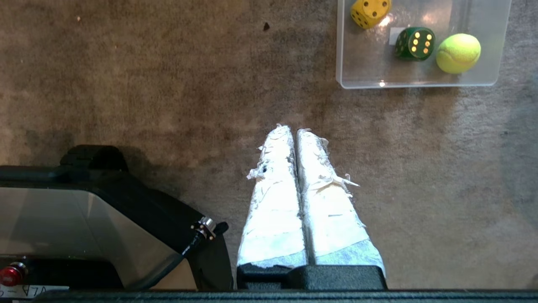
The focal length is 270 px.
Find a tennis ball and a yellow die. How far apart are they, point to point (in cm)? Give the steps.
Tennis ball: pixel (458, 54), depth ≈ 46.5 cm
Yellow die: pixel (370, 16), depth ≈ 45.2 cm
Difference in the image plane ≈ 16.9 cm
Depth difference = 46.5 - 45.2 = 1.3 cm
Total distance = √(difference in the image plane² + depth difference²) = √(16.9² + 1.3²) = 16.9 cm
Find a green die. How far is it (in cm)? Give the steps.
Pixel: (415, 42)
Opposite edges: (414, 60), (416, 27)
Apparent size = √((416 - 414)² + (60 - 27)²) = 33 px
Actual size ≈ 5.5 cm
Depth = focal length · actual size / apparent size = 270 · 5.5 / 33 = 45.0 cm
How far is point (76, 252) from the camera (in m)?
0.35
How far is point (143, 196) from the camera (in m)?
0.38
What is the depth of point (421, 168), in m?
0.58
